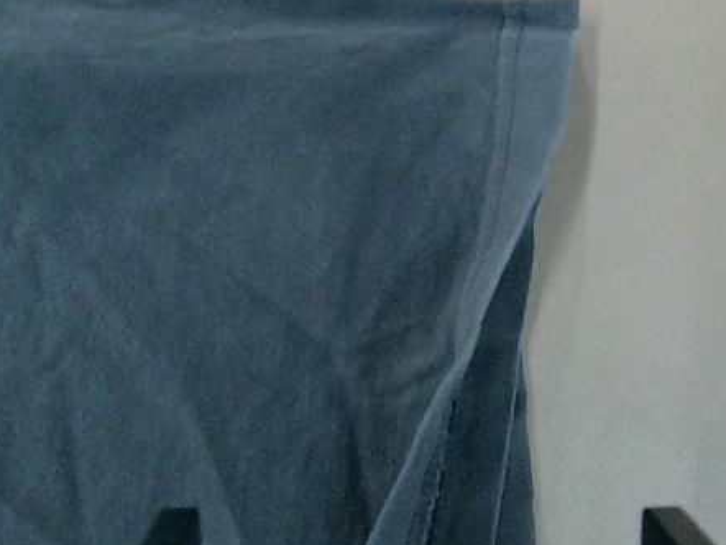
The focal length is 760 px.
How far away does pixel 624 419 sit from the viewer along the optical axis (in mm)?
217

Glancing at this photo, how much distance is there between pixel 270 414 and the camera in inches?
8.66

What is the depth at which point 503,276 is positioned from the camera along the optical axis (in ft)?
0.764

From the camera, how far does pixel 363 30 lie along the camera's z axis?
268 millimetres

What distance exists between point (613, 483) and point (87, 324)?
0.517 feet

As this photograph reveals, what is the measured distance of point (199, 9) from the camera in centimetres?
27.2

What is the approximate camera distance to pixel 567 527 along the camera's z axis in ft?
0.679

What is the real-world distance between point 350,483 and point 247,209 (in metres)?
0.092

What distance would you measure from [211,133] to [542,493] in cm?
15.5

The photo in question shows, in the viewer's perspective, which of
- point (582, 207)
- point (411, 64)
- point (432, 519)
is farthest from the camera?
point (411, 64)

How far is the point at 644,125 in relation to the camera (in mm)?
255

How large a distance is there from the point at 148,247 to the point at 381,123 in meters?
0.087

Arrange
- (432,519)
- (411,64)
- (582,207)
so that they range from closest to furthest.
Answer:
(432,519)
(582,207)
(411,64)

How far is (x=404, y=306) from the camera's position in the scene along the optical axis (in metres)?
0.234

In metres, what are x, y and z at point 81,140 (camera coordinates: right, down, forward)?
(-0.094, -0.044, 0.253)

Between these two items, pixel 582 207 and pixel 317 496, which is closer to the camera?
pixel 317 496

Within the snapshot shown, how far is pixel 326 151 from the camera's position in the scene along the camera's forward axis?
252 millimetres

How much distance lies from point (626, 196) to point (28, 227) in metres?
0.191

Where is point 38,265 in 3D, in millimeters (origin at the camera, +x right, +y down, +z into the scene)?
(-100, -2, 235)

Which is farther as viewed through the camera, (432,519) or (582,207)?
(582,207)

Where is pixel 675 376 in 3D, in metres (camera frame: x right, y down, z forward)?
(0.091, 0.030, 0.222)

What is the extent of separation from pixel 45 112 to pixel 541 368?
18.1 centimetres

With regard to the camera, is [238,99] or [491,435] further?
[238,99]
